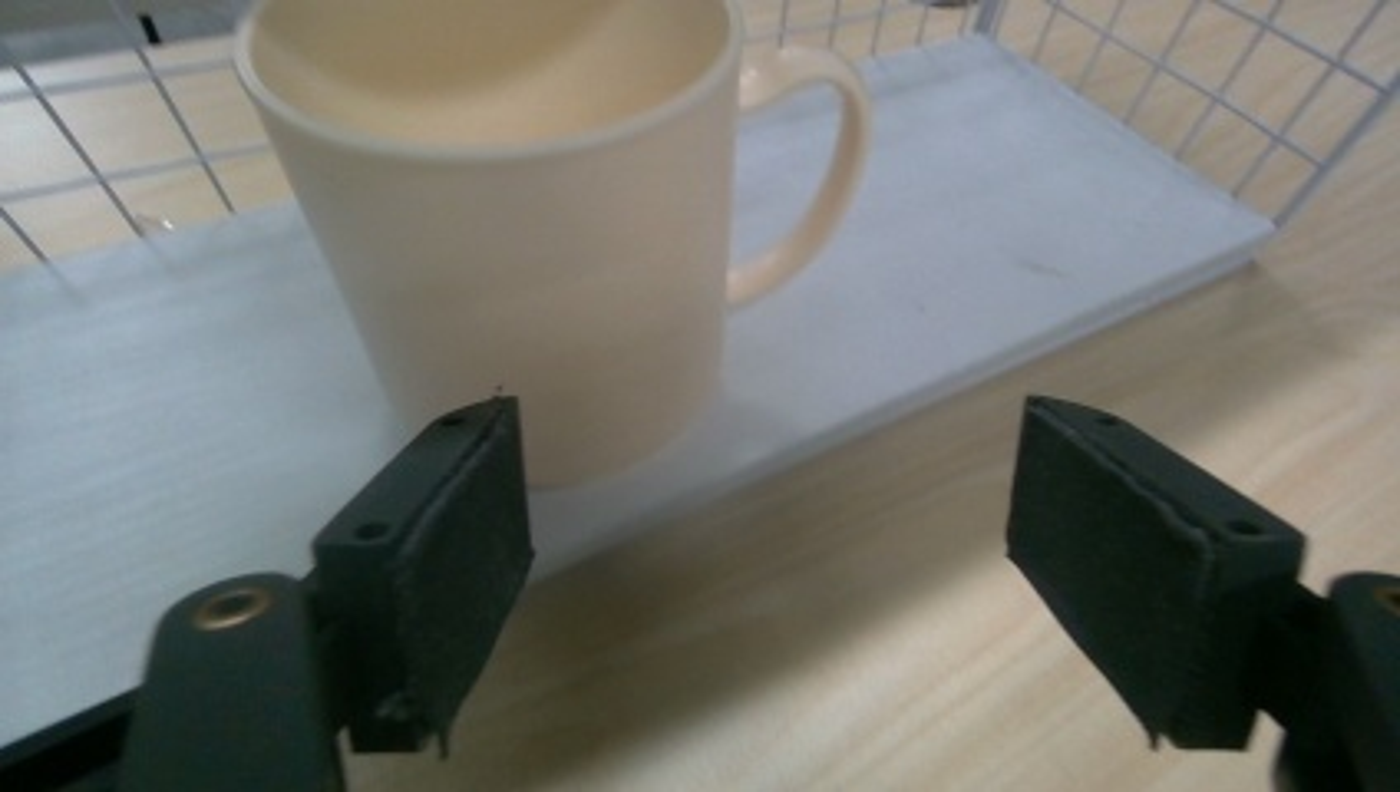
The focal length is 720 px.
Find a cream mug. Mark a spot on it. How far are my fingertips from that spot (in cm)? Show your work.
Where the fingertips would meet: at (761, 443), depth ≈ 11.4 cm
Cream mug: at (579, 202), depth ≈ 11.3 cm
Forward = object depth - fingertip depth = 11.3 - 11.4 = -0.1 cm
Right of the fingertips ≈ -2.9 cm
Down from the fingertips ≈ -3.8 cm
Distance = sqrt(forward^2 + right^2 + down^2) = sqrt((-0.1)^2 + (-2.9)^2 + (-3.8)^2) = 4.8 cm
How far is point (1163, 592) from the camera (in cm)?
7.3
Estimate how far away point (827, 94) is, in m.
0.29
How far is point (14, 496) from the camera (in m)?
0.17
